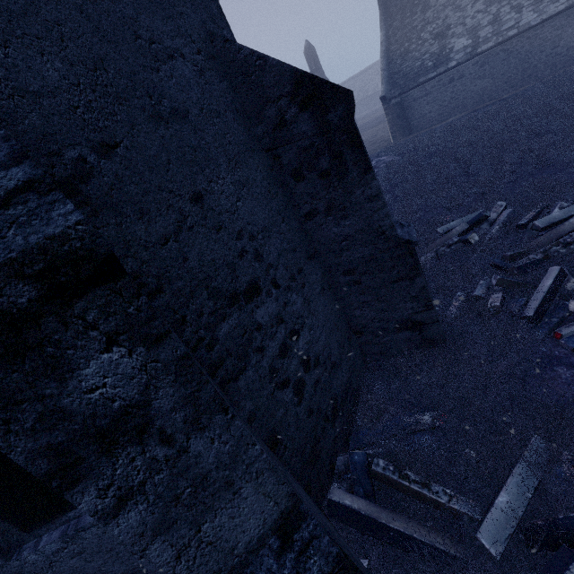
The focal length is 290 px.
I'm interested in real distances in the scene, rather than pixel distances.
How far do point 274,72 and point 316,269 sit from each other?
2251mm

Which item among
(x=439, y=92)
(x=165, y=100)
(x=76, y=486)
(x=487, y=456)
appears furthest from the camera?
(x=439, y=92)

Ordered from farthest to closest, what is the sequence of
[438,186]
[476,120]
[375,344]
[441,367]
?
[476,120]
[438,186]
[375,344]
[441,367]

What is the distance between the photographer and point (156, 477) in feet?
3.89

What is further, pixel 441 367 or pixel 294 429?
pixel 441 367

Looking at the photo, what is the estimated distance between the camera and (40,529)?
2.51m

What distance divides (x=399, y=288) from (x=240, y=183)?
2577 mm

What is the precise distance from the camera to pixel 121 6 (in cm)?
216

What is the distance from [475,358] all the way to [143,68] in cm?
478

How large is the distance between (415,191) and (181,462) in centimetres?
1154

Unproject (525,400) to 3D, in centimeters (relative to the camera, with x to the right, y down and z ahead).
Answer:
(280, 133, 338)

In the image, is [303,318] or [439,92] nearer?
[303,318]

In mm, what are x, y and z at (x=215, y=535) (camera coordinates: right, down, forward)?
(-336, 1171, 1351)

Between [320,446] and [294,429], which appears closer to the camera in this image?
[294,429]

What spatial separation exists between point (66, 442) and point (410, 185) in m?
12.2

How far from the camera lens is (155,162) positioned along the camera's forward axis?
87.6 inches

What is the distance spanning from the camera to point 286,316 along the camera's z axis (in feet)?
10.8

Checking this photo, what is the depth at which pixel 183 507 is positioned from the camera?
1.26 metres

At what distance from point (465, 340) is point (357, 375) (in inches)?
65.2

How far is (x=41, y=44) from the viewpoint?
5.67 feet

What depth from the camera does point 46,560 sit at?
2527 millimetres

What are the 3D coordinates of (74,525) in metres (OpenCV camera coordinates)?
(-1.84, 2.06, 2.49)

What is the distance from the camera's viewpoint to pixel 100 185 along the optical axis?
6.21 feet
